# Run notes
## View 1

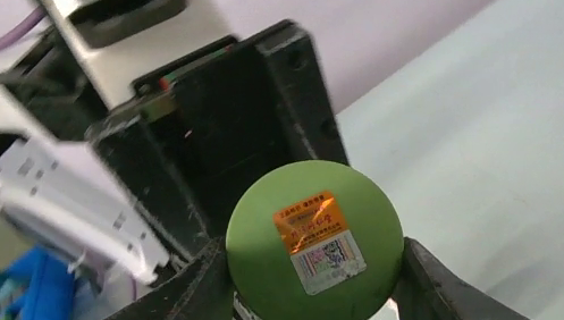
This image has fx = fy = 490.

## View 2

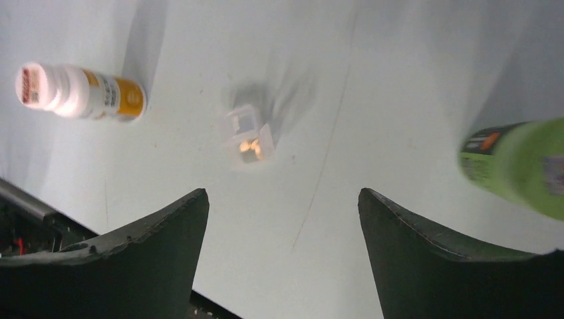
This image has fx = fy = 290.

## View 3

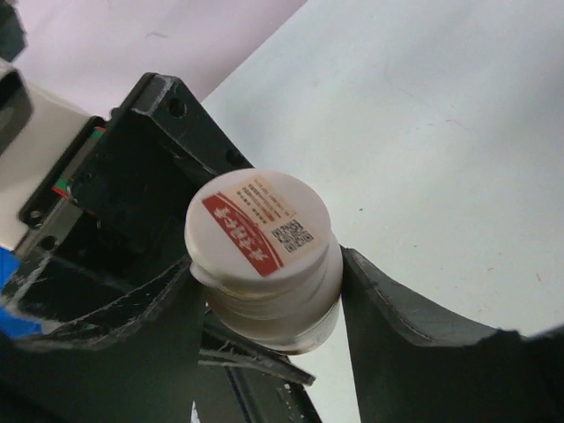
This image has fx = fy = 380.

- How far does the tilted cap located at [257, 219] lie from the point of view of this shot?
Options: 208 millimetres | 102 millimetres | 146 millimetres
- 102 millimetres
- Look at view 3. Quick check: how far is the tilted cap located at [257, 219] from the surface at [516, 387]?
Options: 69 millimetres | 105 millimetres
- 69 millimetres
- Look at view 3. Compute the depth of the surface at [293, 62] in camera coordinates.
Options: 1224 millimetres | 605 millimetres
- 605 millimetres
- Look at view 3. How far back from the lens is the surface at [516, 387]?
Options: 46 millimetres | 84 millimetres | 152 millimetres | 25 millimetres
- 46 millimetres
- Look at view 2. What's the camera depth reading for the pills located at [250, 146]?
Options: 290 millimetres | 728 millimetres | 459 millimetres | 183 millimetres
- 290 millimetres
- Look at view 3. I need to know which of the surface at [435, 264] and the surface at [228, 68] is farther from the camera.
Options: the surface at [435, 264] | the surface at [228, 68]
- the surface at [228, 68]
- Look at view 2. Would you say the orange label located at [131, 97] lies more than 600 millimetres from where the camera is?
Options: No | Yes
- No
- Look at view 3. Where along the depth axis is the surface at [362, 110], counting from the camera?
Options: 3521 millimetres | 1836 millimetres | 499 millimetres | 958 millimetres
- 499 millimetres
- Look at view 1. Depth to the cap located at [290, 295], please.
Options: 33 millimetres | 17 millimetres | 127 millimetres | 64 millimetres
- 127 millimetres
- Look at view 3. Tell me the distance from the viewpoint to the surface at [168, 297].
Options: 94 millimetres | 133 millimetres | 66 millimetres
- 94 millimetres
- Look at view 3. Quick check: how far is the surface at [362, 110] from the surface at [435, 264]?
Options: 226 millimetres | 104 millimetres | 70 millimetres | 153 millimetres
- 226 millimetres
